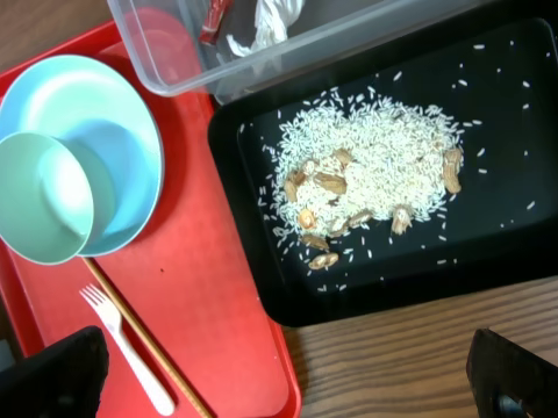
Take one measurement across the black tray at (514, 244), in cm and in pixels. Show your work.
Physical size ~ 19.0 cm
Edges: (397, 40), (453, 294)
Apparent size = sqrt((453 - 397)**2 + (294 - 40)**2) = 260 px
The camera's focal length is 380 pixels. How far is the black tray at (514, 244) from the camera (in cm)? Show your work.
Depth = focal length * physical size / apparent size = 380 * 19.0 / 260 = 27.8 cm
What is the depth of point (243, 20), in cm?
29.5
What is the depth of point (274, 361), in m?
0.357
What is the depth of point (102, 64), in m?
0.324
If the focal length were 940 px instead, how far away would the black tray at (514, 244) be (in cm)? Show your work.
Depth = focal length * physical size / apparent size = 940 * 19.0 / 260 = 68.7 cm
